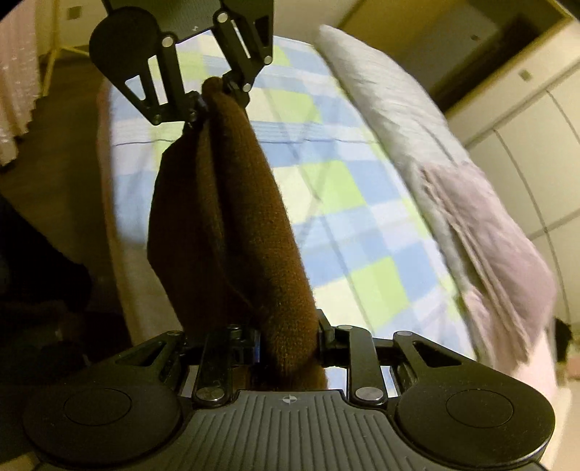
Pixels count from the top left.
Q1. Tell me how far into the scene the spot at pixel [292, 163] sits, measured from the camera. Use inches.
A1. roughly 23.1 inches

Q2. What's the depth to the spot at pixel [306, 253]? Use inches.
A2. roughly 20.1 inches

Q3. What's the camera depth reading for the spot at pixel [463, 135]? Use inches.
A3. roughly 77.3 inches

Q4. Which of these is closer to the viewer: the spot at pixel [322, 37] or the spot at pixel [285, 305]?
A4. the spot at pixel [285, 305]

